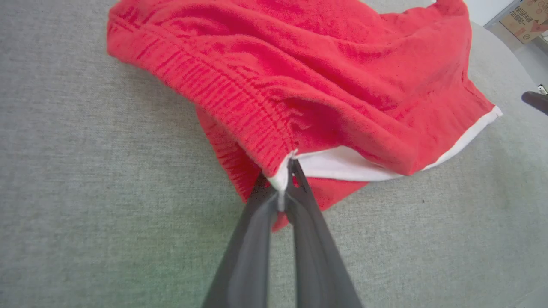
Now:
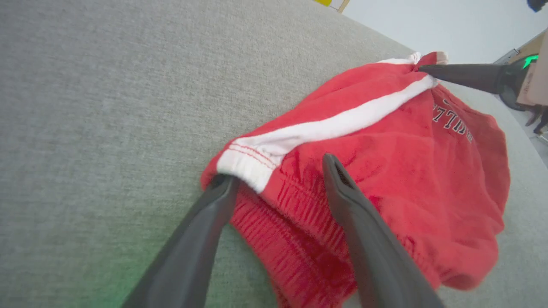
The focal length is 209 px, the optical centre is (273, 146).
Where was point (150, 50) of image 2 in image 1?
out of view
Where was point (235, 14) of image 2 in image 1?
out of view
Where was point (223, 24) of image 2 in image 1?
out of view
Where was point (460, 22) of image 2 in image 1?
out of view
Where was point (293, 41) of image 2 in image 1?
out of view
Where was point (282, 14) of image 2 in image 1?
out of view
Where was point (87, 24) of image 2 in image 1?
out of view
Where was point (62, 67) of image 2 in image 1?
out of view
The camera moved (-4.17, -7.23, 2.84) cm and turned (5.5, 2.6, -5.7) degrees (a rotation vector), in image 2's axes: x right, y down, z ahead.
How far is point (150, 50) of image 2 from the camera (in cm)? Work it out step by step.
Match in image 1: out of view, so can't triangulate
Depth ≈ 12.2 cm
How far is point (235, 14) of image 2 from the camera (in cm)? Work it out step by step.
Match in image 1: out of view, so can't triangulate
Depth ≈ 17.0 cm
